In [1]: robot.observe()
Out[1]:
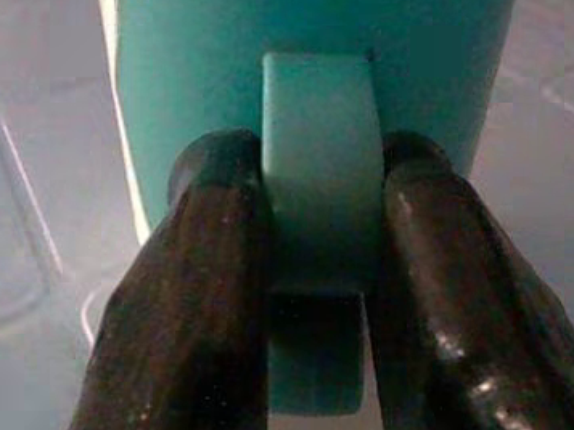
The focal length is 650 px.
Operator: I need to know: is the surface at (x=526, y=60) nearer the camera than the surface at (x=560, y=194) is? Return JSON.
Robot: {"estimate": false}
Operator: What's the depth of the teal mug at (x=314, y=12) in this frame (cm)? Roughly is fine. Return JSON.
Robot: {"estimate_cm": 9}
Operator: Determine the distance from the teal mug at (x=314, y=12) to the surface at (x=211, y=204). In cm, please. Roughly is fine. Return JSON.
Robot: {"estimate_cm": 3}
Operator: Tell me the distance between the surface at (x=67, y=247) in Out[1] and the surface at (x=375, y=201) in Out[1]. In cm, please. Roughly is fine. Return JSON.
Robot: {"estimate_cm": 12}
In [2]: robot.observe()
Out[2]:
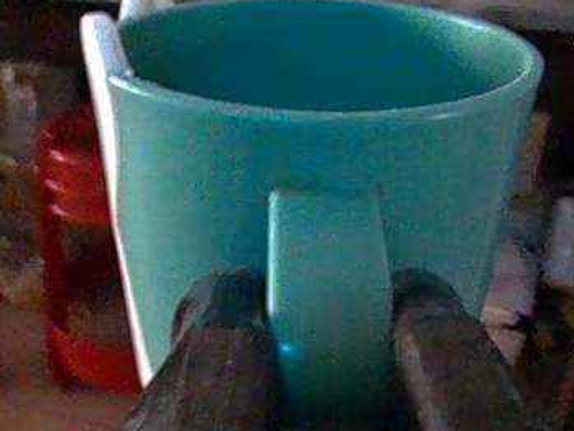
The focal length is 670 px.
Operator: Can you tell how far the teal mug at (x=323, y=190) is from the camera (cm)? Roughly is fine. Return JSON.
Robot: {"estimate_cm": 9}
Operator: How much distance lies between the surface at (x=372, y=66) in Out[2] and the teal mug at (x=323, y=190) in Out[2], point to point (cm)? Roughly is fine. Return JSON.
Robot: {"estimate_cm": 9}
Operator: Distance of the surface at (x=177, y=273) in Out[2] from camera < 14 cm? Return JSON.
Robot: {"estimate": true}
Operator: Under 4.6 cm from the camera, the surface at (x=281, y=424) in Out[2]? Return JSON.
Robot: {"estimate": false}
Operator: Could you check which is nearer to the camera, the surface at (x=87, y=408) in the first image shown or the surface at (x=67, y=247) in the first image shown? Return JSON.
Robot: {"estimate": "surface at (x=87, y=408) in the first image shown"}
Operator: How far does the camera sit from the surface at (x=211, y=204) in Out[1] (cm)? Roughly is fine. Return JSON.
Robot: {"estimate_cm": 7}
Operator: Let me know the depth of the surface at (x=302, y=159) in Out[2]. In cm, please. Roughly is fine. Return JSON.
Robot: {"estimate_cm": 9}
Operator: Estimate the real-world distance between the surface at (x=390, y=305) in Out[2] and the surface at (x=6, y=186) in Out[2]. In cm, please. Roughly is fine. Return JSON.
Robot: {"estimate_cm": 132}
